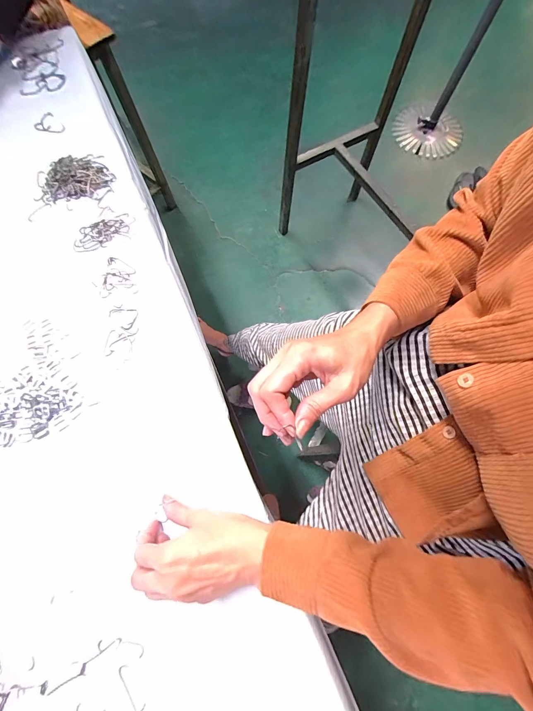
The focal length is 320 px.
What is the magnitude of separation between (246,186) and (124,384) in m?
1.373

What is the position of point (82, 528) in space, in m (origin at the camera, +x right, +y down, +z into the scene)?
(-0.189, 0.178, 0.330)

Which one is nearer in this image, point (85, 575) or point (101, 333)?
point (85, 575)

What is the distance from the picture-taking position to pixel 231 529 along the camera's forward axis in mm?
275

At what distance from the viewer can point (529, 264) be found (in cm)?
21.6

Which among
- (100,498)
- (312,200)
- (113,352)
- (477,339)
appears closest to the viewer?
(477,339)

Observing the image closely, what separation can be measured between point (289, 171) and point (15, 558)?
3.939 feet

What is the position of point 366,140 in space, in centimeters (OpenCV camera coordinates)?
(37.2, -79.6, 118.6)

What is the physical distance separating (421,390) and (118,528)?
0.344 m

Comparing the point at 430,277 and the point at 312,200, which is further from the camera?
the point at 312,200

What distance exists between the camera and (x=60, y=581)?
0.315 m

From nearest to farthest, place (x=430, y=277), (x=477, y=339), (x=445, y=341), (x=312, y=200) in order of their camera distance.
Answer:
(x=477, y=339)
(x=445, y=341)
(x=430, y=277)
(x=312, y=200)

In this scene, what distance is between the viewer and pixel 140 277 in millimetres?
418

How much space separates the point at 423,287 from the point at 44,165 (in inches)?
21.66

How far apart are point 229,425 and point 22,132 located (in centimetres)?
54.2

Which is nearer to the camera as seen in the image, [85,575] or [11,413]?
[85,575]

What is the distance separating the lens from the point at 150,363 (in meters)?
0.385

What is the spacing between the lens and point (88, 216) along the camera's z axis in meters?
0.444

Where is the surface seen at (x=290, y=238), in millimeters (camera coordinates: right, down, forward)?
(106, -516, 1408)

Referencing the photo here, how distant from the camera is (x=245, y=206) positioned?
4.701 feet

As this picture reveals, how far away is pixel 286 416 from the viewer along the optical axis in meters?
0.257

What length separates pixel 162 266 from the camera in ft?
1.416

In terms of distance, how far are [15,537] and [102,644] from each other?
0.137m
